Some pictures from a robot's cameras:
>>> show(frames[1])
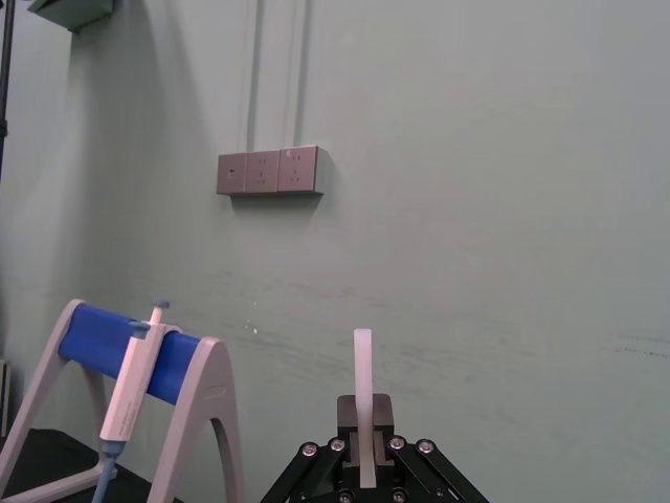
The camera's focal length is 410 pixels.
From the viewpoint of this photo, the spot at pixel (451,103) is 26.8 inches away.
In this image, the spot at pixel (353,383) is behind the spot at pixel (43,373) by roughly 8.6 inches.
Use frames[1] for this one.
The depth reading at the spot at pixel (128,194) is 44.5 inches.
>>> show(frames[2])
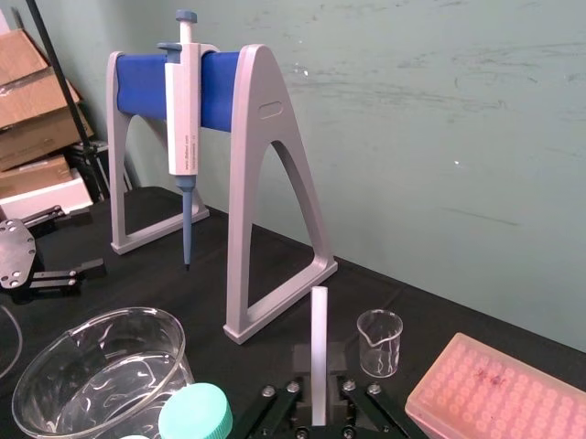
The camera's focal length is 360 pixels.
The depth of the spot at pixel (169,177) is 55.7 inches.
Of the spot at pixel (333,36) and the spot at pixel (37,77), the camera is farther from the spot at pixel (37,77).
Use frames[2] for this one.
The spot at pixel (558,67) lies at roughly 18.0 inches from the camera.
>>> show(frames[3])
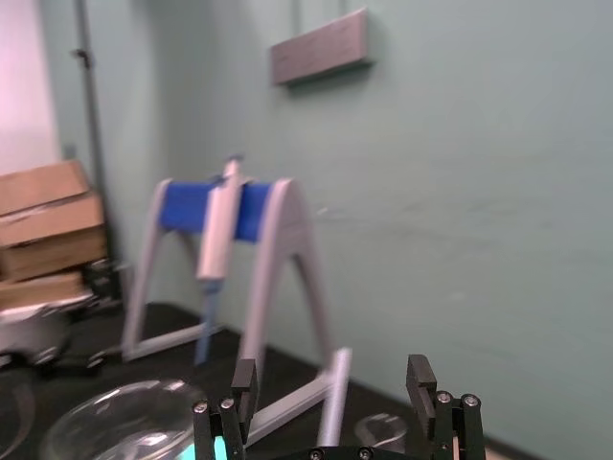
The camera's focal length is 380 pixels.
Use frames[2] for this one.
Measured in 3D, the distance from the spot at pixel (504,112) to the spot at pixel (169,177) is 47.2 inches.
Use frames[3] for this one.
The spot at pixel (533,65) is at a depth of 21.5 inches.
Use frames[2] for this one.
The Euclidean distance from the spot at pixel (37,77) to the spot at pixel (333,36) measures 53.3 inches.
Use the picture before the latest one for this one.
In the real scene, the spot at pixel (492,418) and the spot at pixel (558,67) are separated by 17.7 inches, point to point.
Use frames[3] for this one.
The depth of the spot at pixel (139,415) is 11.4 inches.
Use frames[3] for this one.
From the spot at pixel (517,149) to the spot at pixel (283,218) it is 16.0 inches.
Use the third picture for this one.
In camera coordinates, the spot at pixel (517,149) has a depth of 22.7 inches.
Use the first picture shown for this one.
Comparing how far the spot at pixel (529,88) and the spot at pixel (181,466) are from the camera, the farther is the spot at pixel (529,88).
